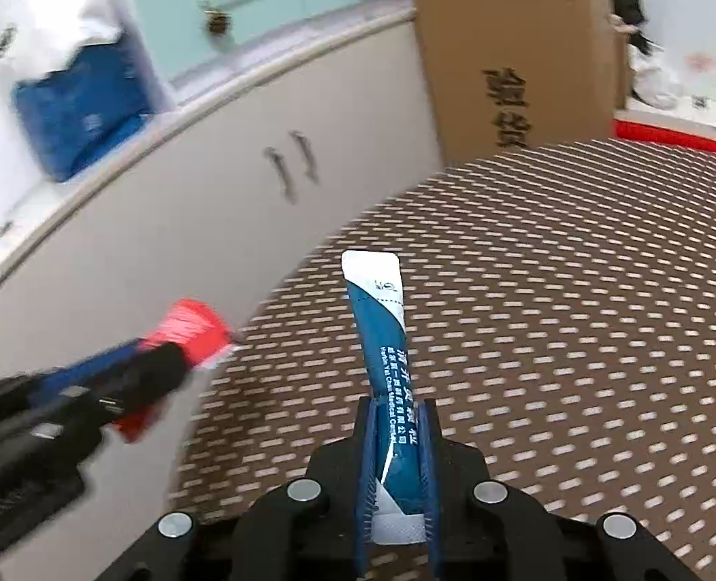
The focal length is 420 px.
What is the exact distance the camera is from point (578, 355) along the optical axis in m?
0.184

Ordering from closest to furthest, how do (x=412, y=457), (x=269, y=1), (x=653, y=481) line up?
1. (x=412, y=457)
2. (x=653, y=481)
3. (x=269, y=1)

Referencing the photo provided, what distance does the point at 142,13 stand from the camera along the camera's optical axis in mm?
558

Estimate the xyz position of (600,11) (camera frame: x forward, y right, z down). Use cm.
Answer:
(71.5, 55.2, -67.8)

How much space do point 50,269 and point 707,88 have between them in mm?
1895

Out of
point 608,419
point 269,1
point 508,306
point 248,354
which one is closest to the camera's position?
point 608,419

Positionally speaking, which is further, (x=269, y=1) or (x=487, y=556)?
(x=269, y=1)

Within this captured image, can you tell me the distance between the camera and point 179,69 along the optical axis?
661mm

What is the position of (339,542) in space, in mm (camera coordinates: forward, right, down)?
(67, -4, 46)

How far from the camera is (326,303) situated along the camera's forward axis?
0.865 ft

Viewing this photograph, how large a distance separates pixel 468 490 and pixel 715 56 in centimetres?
170.3

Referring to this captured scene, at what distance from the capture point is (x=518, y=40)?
0.799m

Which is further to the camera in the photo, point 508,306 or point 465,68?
point 465,68

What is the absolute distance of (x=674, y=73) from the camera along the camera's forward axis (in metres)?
0.970

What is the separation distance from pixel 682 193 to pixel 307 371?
0.299 meters

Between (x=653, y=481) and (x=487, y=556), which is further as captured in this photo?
(x=653, y=481)

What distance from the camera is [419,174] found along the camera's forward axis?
3.743 ft

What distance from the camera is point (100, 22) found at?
1.716ft

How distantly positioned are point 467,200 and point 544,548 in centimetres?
27.8

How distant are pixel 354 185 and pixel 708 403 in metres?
0.890

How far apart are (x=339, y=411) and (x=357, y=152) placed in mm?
825

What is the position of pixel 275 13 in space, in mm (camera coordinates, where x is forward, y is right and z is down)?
(757, -191, -596)

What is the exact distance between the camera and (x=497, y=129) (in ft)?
3.313
